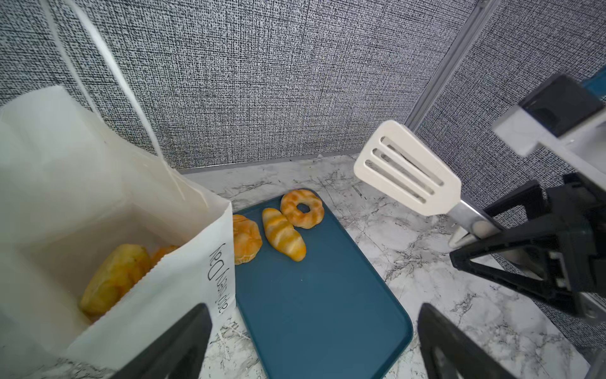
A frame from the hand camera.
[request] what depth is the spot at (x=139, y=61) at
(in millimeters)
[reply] about 366 mm
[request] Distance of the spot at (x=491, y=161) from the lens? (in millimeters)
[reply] about 619 mm
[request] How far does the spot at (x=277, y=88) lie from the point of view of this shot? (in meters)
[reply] about 0.511 m
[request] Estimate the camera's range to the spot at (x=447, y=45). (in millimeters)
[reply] about 635 mm
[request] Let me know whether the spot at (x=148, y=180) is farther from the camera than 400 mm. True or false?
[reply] false
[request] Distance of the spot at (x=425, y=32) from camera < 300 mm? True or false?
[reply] false
